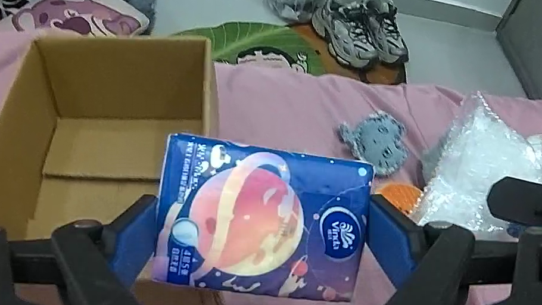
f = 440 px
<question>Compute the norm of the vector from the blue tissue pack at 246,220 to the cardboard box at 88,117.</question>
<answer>about 30 centimeters</answer>
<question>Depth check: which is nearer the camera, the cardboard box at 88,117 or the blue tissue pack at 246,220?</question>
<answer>the blue tissue pack</answer>
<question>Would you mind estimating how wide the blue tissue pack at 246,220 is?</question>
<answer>about 4 centimeters</answer>
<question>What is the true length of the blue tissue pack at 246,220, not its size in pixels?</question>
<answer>about 6 centimeters</answer>
